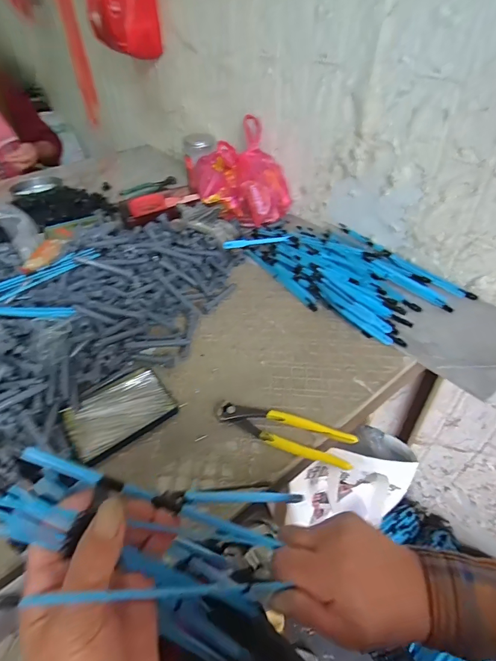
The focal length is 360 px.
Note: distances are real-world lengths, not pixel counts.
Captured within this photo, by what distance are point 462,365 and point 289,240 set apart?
38.4 centimetres

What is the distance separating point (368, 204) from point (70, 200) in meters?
0.69

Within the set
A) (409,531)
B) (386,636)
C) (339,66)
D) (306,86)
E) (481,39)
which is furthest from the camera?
(409,531)

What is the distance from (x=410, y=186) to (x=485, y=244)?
0.497 feet

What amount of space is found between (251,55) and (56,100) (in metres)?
1.51

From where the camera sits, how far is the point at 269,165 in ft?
2.66

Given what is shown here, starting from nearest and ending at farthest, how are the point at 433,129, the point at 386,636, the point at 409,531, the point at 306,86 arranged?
the point at 386,636 → the point at 433,129 → the point at 306,86 → the point at 409,531

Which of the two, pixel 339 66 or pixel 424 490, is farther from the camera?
pixel 424 490

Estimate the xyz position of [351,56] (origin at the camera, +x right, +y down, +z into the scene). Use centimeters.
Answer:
(16.9, -44.6, 59.4)

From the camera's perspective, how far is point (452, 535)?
0.89 meters

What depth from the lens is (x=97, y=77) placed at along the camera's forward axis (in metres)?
1.34

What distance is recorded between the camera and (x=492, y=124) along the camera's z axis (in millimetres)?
486

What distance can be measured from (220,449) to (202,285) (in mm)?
320

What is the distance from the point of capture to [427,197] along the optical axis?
1.955 feet

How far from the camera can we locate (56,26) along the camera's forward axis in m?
1.46

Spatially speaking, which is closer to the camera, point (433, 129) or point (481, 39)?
point (481, 39)

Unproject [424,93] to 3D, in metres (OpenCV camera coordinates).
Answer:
(0.261, -0.351, 0.538)

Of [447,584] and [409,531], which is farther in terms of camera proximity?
[409,531]

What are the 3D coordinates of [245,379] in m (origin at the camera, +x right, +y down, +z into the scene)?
(-0.004, 0.068, 0.509)

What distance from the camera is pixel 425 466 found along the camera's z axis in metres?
0.89

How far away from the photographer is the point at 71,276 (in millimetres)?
599

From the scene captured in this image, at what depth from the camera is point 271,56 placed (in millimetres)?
730

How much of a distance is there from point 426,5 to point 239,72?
436 mm
